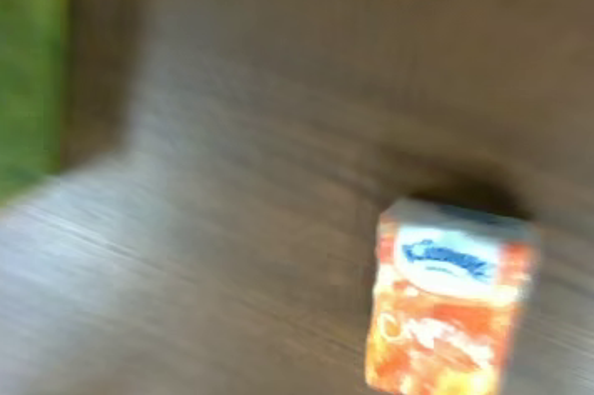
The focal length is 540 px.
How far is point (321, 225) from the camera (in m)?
0.202
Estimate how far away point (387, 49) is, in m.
0.170
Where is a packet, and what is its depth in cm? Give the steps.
Location: (456, 254)
Opposite edges: (374, 290), (516, 321)
Apparent span = √((516 - 374)² + (321 - 290)²) = 145 px
Physical span ≈ 4.5 cm
Distance from the camera = focal length × physical span / apparent span = 540 × 4.5 / 145 = 16.8 cm
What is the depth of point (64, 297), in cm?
25.0
